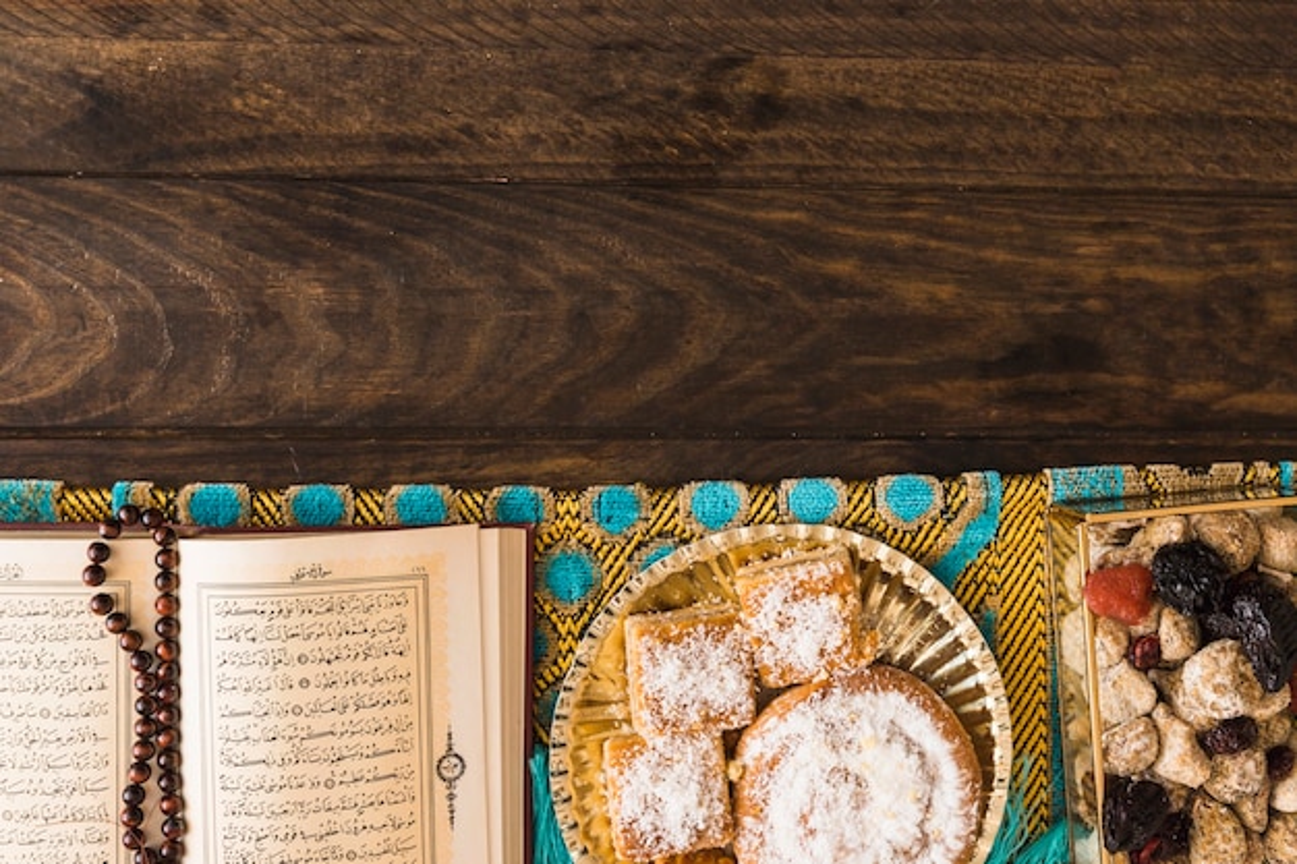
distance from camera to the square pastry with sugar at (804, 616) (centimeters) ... 92.1
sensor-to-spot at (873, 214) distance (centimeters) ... 95.5
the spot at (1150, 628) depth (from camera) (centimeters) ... 90.9
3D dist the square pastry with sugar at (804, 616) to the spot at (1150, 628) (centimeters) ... 16.2
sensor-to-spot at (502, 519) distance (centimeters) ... 94.6
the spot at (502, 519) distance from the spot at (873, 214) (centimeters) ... 23.6
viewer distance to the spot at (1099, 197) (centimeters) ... 96.1
